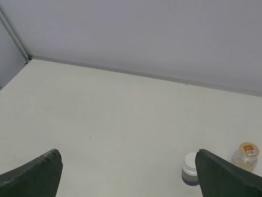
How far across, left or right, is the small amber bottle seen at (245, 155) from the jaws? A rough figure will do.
About 24 centimeters right.

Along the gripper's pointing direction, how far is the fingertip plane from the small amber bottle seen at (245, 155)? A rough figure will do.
I'd say 17 centimeters.

